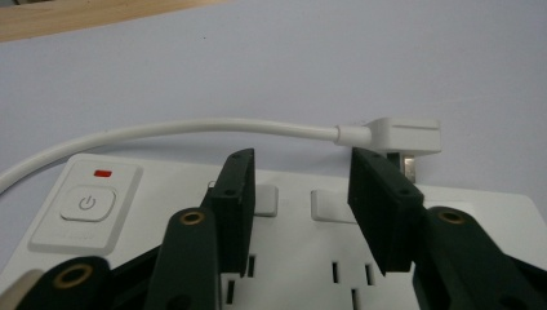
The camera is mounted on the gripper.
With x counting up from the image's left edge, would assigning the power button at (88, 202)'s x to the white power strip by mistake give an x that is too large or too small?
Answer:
too small
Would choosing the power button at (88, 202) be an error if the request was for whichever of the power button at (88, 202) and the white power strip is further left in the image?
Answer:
no
